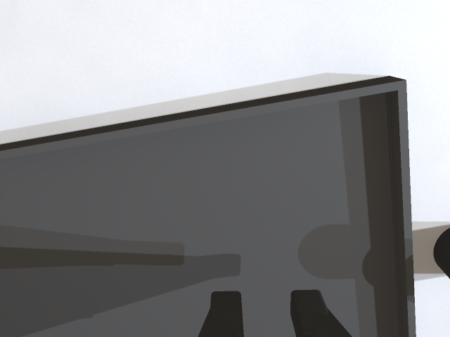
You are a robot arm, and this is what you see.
Please tell me the depth of the spot at pixel x=295, y=256 as seen from the camera. Give it in millimeters.
About 137mm
Please tell me the depth of the spot at pixel x=412, y=305 as seen from the camera. Give it in millimeters.
About 131mm
Please tell me the depth of the spot at pixel x=277, y=223 as seen from the camera. Give it in millimeters.
About 133mm
Please tell me the depth of the spot at pixel x=113, y=43 as seen from the camera. Give it in millimeters.
About 119mm
Please tell me the depth of the spot at pixel x=333, y=90 as seen from the camera. Give it in millimeters.
About 112mm
Please tell me the depth of the spot at pixel x=106, y=299 as seen from the camera. Give it in millimeters.
About 144mm
Measure the straight-line distance from the spot at pixel x=277, y=223 to the spot at pixel x=333, y=90. Give it in millimeters.
About 47mm
